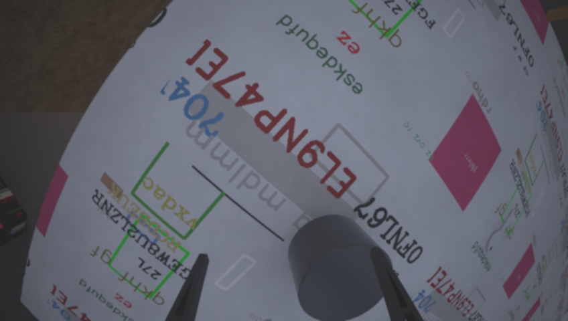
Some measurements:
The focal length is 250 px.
nearer to lens (the cylinder seen at [334, 269] / the spot at pixel [292, 233]) ... The cylinder seen at [334, 269]
the spot at pixel [101, 231] camera range ... 125 mm
distance from camera to the spot at pixel [493, 223] ... 163 mm
direct distance the spot at pixel [487, 251]–the spot at pixel [293, 124] ... 216 mm
closer to viewer the spot at pixel [487, 251] vs the spot at pixel [337, 131] ... The spot at pixel [337, 131]
further back: the spot at pixel [293, 124] or the spot at pixel [27, 115] ... The spot at pixel [27, 115]
measured distance the cylinder seen at [334, 269] to the spot at pixel [337, 131] ... 72 mm
